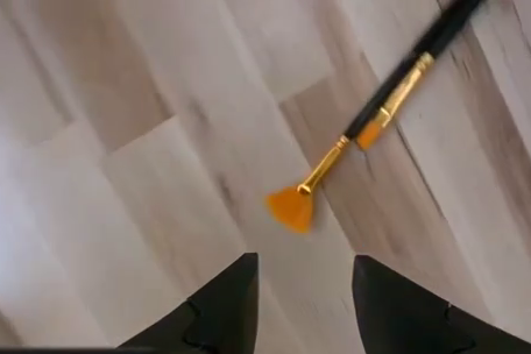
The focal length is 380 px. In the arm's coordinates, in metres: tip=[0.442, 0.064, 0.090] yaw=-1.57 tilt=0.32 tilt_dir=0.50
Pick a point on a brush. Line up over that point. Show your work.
Brush: at (290, 203)
Spot straight below the gripper: (321, 243)
Error right in the image ≈ -0.015 m
Error up in the image ≈ 0.019 m
Image right, in the arm's axes = (cos(yaw), sin(yaw)) = (cos(-1.57), sin(-1.57)) = (0.001, -1.000)
Image up, in the arm's axes = (-sin(yaw), cos(yaw)) = (1.000, 0.001)
Move = error right * image right + error up * image up = -0.015 * (0.001, -1.000) + 0.019 * (1.000, 0.001) = (0.019, 0.015) m
New position = tip + move = (0.442, 0.064) + (0.019, 0.015) = (0.461, 0.079) m
Length of the move = sqrt(0.019^2 + 0.015^2) = 0.024 m
Lined up before the move (within 0.02 m)? 0.024 >= 0.02, so no
